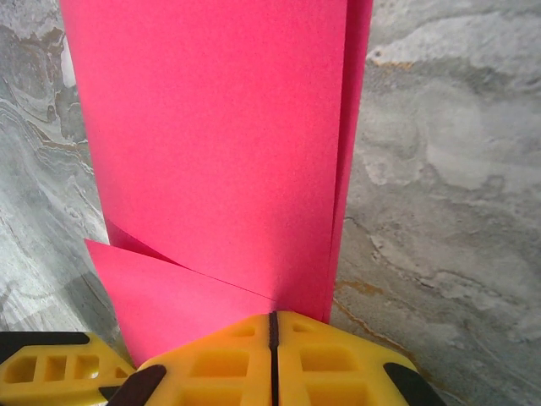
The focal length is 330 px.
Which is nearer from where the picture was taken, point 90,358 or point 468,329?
point 468,329

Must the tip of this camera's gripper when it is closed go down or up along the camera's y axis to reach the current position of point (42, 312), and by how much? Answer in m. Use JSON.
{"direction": "down", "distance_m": 0.047}

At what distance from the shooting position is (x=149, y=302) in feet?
0.44

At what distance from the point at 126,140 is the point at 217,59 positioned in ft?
0.16

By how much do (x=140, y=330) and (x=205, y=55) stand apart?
0.12m

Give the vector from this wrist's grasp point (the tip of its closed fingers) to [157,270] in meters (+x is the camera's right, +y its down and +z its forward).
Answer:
(-0.043, -0.011, 0.029)

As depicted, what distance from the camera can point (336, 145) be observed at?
0.07 meters

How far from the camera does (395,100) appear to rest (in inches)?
2.32

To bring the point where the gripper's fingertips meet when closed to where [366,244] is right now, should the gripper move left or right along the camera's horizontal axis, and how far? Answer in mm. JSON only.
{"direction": "right", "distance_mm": 19}

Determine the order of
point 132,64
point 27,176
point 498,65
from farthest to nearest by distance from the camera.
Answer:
point 27,176
point 132,64
point 498,65

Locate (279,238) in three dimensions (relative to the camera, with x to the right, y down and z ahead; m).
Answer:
(0.002, 0.009, 0.083)

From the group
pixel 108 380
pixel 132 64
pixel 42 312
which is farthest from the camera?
pixel 42 312

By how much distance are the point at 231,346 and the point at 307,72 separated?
59mm

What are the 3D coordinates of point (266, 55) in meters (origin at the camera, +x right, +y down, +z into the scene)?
(-0.001, -0.031, 0.070)

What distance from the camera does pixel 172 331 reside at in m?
0.13

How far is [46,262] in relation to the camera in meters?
0.20

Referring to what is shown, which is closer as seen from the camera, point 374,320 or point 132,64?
point 374,320

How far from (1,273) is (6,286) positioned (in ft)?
0.04

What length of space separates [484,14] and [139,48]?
3.27 inches

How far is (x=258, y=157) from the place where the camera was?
7.9 cm

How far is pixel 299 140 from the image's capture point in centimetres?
7.1

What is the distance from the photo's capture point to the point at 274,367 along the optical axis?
0.211 ft

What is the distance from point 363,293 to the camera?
7.5 centimetres

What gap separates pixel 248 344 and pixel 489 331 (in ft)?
0.15

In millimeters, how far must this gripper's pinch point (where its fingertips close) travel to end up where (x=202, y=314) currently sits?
33

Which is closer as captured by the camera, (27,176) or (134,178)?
(134,178)

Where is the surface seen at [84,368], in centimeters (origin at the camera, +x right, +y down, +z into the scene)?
(-8.9, 7.8, 15.5)
